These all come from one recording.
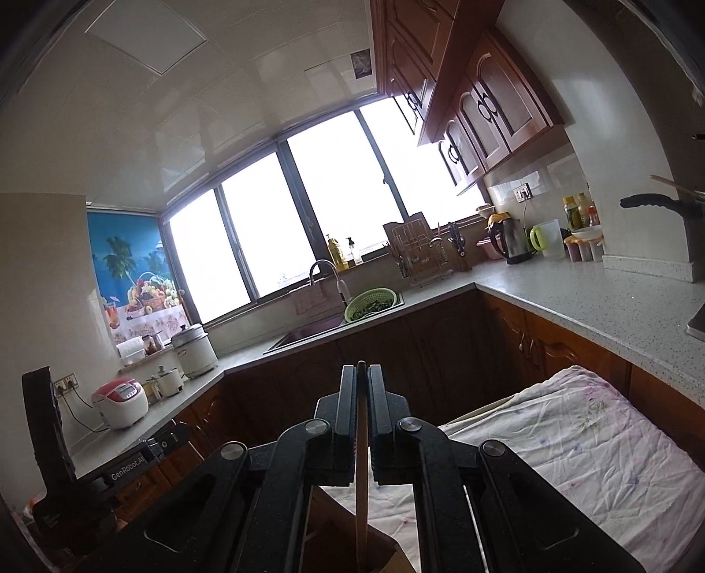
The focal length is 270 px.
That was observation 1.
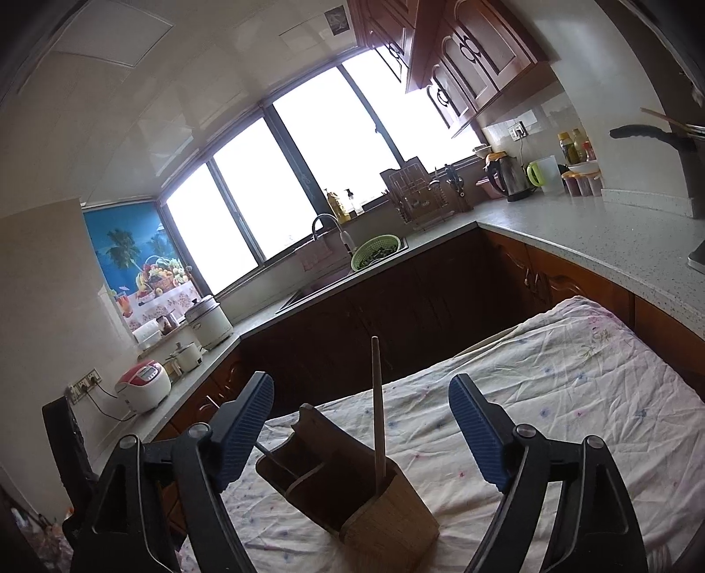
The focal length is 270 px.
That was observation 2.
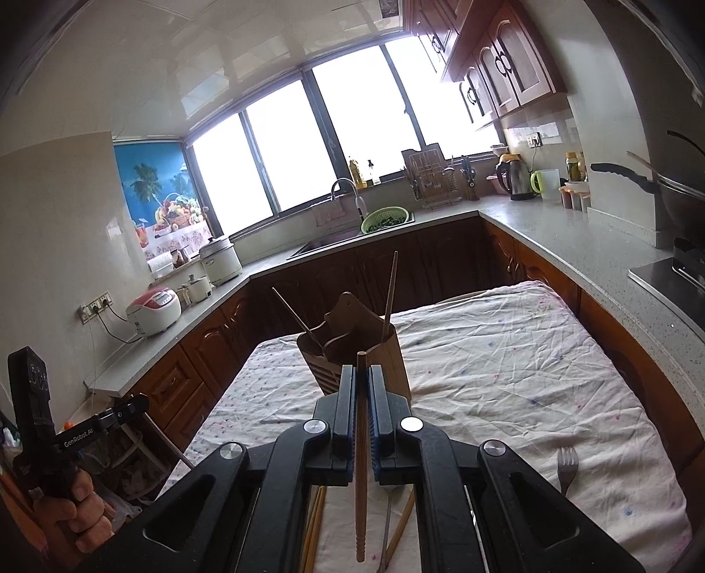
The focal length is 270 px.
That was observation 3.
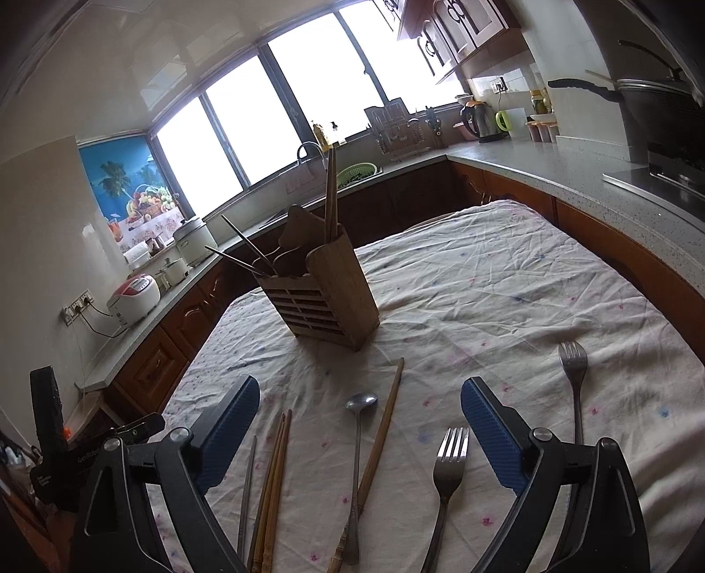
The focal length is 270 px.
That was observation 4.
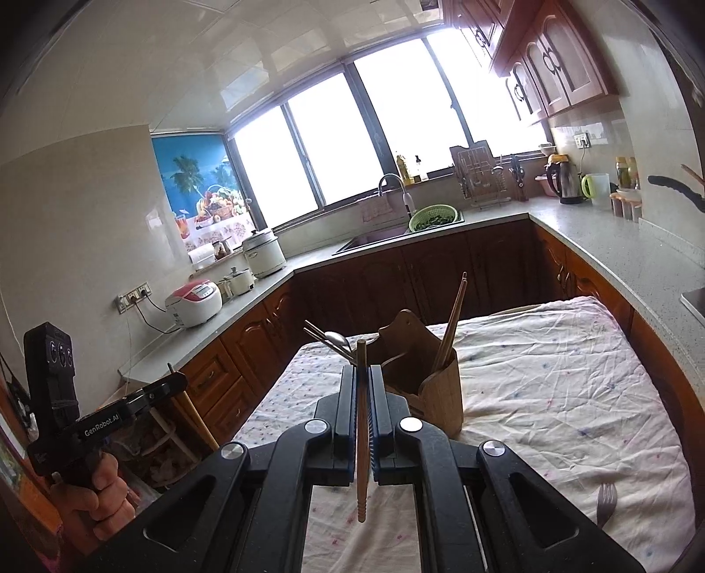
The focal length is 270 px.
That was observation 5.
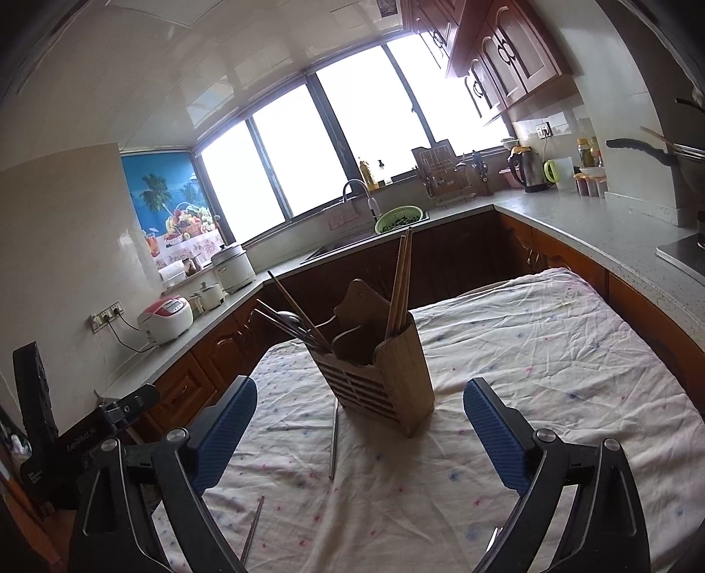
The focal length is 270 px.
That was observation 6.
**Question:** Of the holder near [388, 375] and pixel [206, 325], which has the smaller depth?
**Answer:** The holder near [388, 375] is nearer.

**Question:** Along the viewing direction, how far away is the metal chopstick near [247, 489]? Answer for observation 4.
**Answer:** Depth: 0.22m.

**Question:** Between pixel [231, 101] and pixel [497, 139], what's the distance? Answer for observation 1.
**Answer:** Approximately 1.48m.

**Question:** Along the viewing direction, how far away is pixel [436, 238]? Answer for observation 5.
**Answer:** Approximately 1.32m.

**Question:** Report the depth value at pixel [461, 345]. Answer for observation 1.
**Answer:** Approximately 1.22m.

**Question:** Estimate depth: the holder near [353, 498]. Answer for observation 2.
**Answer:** It's 0.19m away.

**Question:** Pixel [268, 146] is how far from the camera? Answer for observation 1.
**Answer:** 1.85m from the camera.

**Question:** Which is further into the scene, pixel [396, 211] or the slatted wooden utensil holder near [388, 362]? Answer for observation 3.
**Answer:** Pixel [396, 211] is more distant.

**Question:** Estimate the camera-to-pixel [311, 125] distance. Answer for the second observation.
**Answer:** 1.71m.

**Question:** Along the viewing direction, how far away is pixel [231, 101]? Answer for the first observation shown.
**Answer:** I'd estimate 1.17m.

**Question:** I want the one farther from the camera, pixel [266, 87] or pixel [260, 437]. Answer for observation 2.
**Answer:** Pixel [266, 87] lies farther out.

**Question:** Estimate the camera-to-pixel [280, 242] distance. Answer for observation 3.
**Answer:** Somewhere near 2.13m.

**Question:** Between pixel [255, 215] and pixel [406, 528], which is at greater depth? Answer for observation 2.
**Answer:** The more distant is pixel [255, 215].

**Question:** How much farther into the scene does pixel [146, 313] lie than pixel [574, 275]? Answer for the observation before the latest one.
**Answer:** Just about 0.53m.

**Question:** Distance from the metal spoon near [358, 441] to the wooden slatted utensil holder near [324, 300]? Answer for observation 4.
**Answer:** I'd say 0.16m.

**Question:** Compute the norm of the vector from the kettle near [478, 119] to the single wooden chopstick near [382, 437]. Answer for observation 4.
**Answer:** They're about 1.52m apart.

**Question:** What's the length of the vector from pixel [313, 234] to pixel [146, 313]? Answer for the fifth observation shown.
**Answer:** It's about 1.44m.

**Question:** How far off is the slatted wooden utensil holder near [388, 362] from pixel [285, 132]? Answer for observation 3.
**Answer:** Roughly 2.26m in a straight line.

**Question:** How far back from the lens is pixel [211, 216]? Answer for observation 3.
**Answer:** 2.25m or so.

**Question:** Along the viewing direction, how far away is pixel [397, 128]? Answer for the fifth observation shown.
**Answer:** Its depth is about 1.75m.

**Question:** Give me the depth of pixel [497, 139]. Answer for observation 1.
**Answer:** 0.85m, roughly.

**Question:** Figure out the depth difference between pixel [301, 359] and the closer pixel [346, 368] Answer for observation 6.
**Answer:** Estimated 0.29m.

